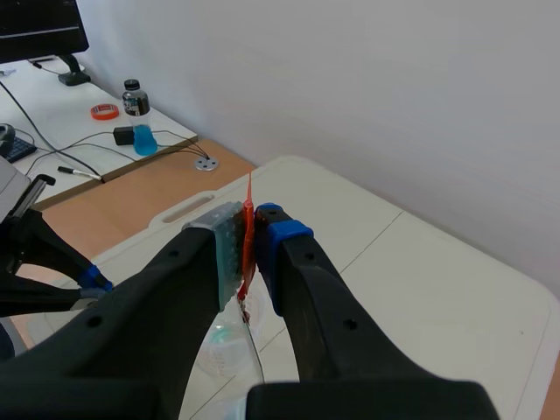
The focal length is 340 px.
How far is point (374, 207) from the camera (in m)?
0.629
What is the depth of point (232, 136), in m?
1.090
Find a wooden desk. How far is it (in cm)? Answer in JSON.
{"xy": [131, 178], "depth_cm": 99.8}
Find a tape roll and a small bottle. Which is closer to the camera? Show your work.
Tape roll: at (104, 111), depth ≈ 124.9 cm
Small bottle: at (133, 97), depth ≈ 95.5 cm
Depths: 95.5 < 124.9
Closer to the camera: small bottle
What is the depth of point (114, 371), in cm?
6.0
